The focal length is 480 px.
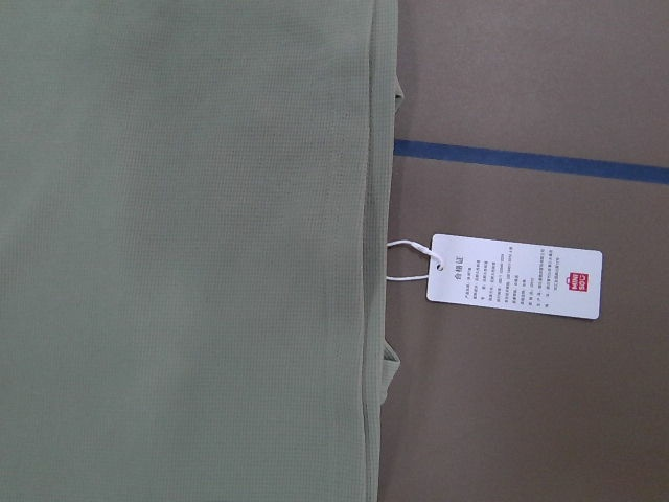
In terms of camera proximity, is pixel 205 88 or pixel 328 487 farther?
pixel 205 88

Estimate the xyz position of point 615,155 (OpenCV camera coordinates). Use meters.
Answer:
(0.169, -0.057, 0.291)

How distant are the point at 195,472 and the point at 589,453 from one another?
0.753ft

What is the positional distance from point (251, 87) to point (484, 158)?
150mm

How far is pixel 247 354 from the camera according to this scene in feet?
0.941

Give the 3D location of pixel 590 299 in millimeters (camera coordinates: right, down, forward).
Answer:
(150, 30, 284)

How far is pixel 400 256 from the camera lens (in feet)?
0.959

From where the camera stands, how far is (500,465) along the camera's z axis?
0.922 ft

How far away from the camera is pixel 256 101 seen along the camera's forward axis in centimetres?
29.8

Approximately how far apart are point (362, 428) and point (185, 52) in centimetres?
25.2

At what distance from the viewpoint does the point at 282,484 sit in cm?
28.0

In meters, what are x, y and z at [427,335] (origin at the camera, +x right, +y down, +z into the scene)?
(0.054, 0.051, 0.288)

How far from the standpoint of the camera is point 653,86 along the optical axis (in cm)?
29.3

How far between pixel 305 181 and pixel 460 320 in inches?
4.90

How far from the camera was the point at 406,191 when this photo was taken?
0.295 m

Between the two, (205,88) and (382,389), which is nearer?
(382,389)

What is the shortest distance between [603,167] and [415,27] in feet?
0.470

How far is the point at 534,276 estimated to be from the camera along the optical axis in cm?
28.8

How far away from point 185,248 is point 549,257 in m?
0.219

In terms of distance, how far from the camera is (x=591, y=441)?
0.919ft
